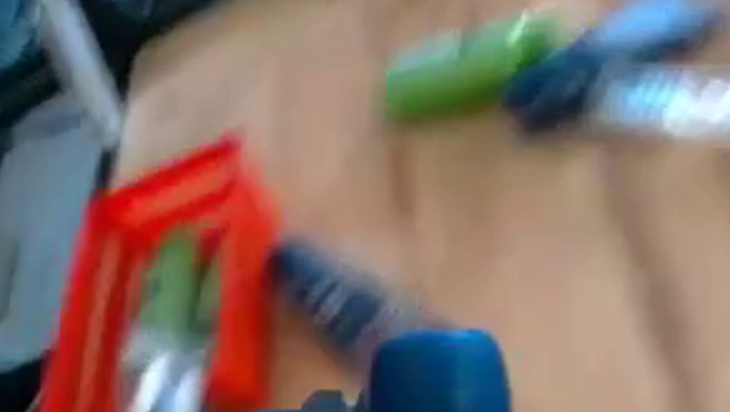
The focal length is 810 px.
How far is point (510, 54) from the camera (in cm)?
40.8
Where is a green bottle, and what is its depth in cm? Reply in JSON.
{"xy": [447, 76], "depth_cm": 42.4}
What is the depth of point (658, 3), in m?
0.387
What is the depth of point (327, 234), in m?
0.442
